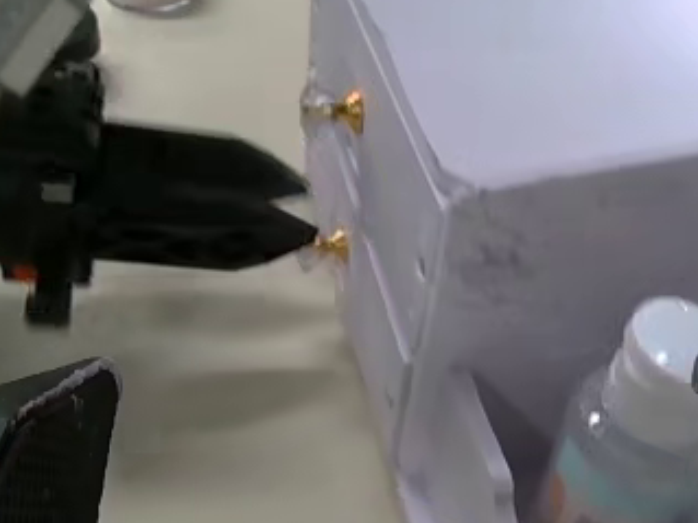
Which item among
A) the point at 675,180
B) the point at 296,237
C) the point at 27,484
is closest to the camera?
the point at 27,484

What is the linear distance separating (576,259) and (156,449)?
0.479 feet

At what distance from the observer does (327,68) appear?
294 millimetres

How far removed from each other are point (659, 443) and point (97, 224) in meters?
0.169

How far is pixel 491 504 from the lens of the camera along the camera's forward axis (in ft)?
0.653

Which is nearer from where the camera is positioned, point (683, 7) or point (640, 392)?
point (640, 392)

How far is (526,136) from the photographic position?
20.1 centimetres

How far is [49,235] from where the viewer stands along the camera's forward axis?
253 mm

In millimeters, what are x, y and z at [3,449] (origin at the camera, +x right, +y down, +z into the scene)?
(-29, 16, 71)

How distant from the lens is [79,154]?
24.9 cm

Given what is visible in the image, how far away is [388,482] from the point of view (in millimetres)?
270

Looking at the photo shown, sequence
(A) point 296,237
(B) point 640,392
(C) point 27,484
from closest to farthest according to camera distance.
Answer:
(C) point 27,484 < (B) point 640,392 < (A) point 296,237

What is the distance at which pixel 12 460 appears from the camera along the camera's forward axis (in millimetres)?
71

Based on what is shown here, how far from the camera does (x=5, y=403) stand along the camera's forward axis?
0.258ft

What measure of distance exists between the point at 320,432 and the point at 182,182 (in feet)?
0.302

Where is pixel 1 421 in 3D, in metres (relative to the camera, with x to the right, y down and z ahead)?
(-0.031, 0.014, 0.075)

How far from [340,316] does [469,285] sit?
0.115m

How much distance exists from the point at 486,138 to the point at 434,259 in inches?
1.18

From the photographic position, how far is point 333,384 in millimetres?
296

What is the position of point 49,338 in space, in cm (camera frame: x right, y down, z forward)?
(-10.6, 2.7, 30.1)

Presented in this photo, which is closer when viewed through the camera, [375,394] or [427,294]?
[427,294]

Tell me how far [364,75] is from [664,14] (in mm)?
89

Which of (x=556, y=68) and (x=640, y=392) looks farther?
(x=556, y=68)
